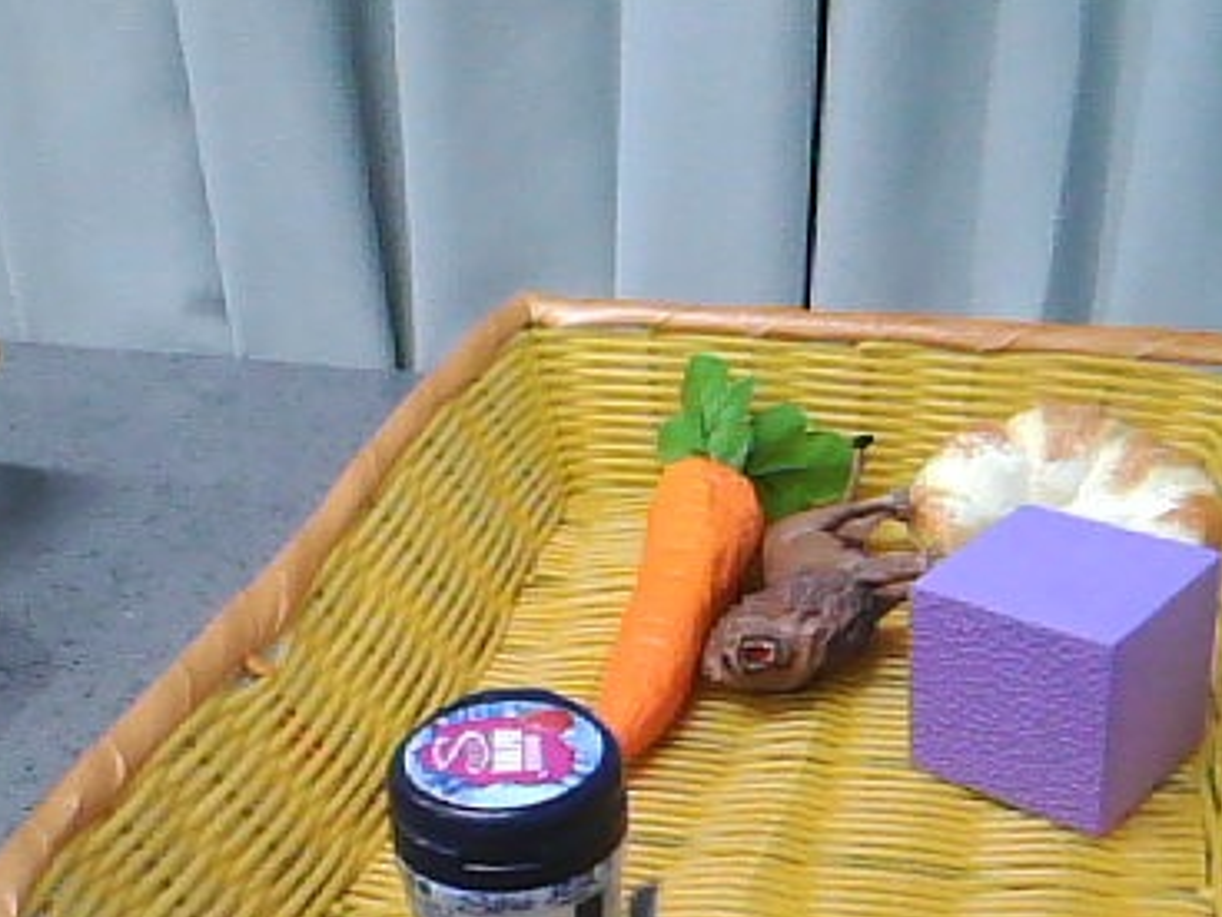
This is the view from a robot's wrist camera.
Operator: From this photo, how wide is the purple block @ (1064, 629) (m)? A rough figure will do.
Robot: I'd put it at 0.08 m.
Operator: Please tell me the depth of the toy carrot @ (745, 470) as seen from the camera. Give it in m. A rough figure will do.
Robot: Estimated at 0.56 m.
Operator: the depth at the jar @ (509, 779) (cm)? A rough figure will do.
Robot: Looks like 32 cm.
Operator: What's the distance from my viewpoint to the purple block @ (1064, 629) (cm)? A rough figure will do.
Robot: That's 41 cm.
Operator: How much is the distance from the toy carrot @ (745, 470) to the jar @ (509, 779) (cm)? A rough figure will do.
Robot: About 27 cm.
